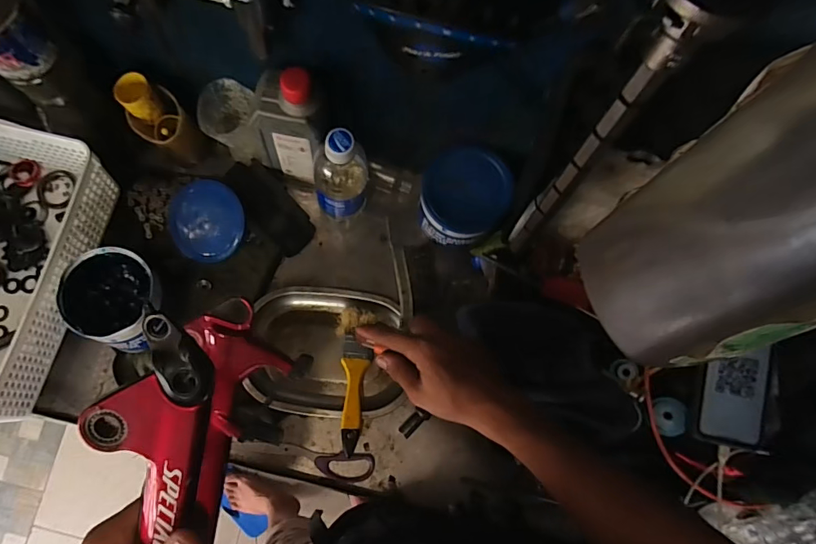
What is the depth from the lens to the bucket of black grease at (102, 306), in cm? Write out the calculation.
Edge pixels: (115, 247), (116, 350)
Real size across the line of sight ≈ 12.3 cm
Size in pixels = sqrt((116 - 115)^2 + (350 - 247)^2) = 103 px
Focal length ≈ 450 px
Distance from the camera = focal length * real size / size in pixels = 450 * 12.3 / 103 = 53.7 cm
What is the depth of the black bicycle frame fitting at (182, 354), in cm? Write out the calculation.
Edge pixels: (144, 318), (205, 402)
Real size across the line of sight ≈ 5.4 cm
Size in pixels = sqrt((205 - 144)^2 + (402 - 318)^2) = 104 px
Distance from the camera = focal length * real size / size in pixels = 450 * 5.4 / 104 = 23.4 cm
